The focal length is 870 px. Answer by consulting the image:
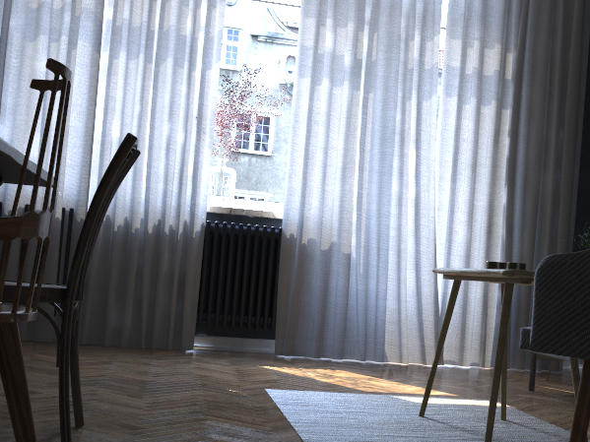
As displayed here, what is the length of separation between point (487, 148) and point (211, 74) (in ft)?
5.55

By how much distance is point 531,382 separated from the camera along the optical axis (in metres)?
4.15

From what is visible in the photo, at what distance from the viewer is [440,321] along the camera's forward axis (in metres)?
5.14

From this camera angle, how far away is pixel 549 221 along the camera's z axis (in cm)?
524

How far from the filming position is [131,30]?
497cm

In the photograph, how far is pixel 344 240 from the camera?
5.06 meters

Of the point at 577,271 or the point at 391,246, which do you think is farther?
the point at 391,246

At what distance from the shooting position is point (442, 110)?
5238 millimetres

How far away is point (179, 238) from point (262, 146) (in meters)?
0.89

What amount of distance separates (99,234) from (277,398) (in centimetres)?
195

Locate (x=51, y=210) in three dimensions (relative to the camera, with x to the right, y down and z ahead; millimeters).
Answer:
(-467, -20, 1740)

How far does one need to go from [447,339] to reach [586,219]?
1259 mm

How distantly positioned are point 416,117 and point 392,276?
3.15ft

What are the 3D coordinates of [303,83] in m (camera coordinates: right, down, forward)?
(0.05, -0.80, 5.12)

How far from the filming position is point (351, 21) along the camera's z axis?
519 centimetres

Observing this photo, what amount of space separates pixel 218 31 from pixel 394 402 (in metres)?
2.57

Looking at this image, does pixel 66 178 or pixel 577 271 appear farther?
pixel 66 178

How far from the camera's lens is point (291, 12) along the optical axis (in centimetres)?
554

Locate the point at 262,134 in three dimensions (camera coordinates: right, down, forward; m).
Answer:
(-0.20, -0.54, 5.47)

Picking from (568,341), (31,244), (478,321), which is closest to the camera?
(568,341)

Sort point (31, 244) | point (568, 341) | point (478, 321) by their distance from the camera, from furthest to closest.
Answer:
1. point (478, 321)
2. point (31, 244)
3. point (568, 341)

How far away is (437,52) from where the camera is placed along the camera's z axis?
5259 mm
